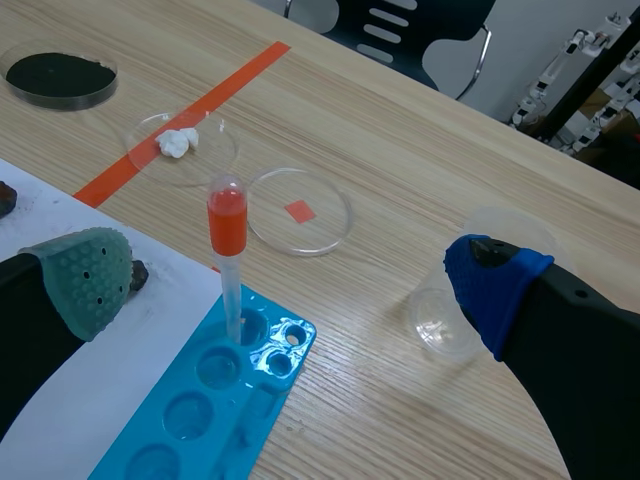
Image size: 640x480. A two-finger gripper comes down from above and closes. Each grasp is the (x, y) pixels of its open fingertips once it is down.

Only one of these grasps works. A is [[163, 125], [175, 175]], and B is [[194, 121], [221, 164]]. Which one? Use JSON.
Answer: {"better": "A", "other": "slips"}

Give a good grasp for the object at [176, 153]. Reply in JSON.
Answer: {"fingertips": [[179, 120], [179, 176]]}

